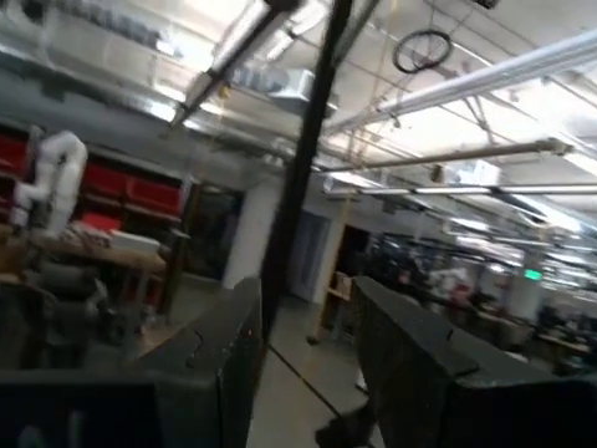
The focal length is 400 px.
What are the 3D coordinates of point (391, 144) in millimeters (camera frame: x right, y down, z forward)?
(976, -837, 4344)

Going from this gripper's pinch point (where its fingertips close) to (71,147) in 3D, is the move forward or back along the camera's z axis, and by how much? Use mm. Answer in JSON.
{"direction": "forward", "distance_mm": 2136}

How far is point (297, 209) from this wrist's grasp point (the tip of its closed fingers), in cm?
62.6

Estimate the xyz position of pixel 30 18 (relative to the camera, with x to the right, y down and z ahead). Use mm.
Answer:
(-2310, -1774, 3326)

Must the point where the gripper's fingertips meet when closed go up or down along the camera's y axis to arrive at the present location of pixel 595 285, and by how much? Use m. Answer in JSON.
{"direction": "down", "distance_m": 0.692}

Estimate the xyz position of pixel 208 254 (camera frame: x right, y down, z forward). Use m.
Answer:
(-1.279, 0.432, 5.628)

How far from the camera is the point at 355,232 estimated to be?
18.091ft

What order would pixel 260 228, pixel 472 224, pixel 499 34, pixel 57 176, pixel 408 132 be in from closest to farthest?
1. pixel 57 176
2. pixel 499 34
3. pixel 408 132
4. pixel 472 224
5. pixel 260 228

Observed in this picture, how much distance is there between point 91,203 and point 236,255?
92.88 inches

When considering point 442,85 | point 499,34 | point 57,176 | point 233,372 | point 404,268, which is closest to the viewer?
point 233,372

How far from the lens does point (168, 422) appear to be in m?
0.038

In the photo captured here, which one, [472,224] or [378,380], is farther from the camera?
[472,224]

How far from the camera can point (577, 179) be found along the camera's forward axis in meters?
3.939

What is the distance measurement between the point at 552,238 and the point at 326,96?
16.707 ft

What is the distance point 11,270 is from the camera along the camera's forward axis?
229.0cm

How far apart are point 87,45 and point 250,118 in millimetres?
1776

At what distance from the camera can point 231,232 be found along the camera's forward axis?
225.37 inches

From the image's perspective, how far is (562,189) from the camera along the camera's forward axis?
155.83 inches

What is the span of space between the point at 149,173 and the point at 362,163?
2.412m

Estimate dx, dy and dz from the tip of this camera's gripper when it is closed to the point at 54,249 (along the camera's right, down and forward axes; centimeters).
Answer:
(-141.5, 12.7, 212.3)

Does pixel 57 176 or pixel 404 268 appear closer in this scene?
pixel 57 176

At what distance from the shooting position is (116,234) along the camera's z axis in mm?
2481

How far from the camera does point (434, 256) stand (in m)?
4.790

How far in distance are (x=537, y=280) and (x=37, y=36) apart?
578.2 cm

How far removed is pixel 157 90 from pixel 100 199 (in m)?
1.224

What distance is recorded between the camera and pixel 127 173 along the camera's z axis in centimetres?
425.0
